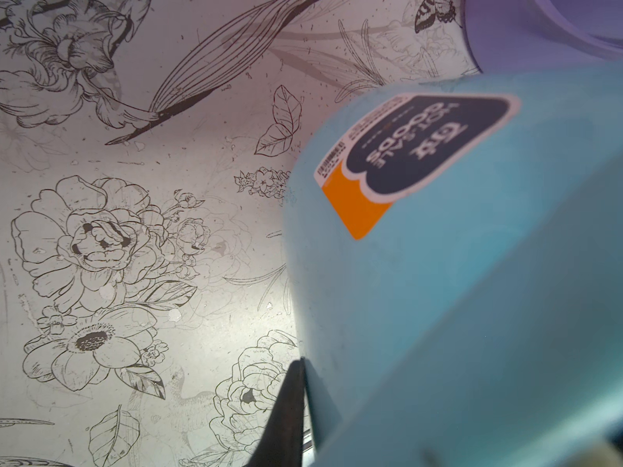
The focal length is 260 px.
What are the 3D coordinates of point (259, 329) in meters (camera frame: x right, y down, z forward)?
(-0.055, 0.094, 0.278)

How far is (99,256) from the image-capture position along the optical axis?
0.228m

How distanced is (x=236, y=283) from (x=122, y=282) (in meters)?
0.096

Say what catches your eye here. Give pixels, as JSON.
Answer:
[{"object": "bucket", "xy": [483, 262]}]

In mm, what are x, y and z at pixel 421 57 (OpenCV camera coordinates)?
(124, -185, 287)

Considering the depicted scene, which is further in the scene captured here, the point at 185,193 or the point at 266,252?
the point at 266,252

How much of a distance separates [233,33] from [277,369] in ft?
1.026

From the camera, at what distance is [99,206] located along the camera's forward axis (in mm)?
223

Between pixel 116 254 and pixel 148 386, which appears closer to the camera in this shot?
pixel 116 254

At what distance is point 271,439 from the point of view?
64 mm

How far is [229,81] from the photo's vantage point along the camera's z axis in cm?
23.7

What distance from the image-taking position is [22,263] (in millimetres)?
215

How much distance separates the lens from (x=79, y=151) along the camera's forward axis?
214 millimetres

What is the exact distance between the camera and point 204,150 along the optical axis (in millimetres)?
239

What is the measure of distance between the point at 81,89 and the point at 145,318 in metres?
0.185

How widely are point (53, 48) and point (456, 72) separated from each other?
0.384m

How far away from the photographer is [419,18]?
280 millimetres
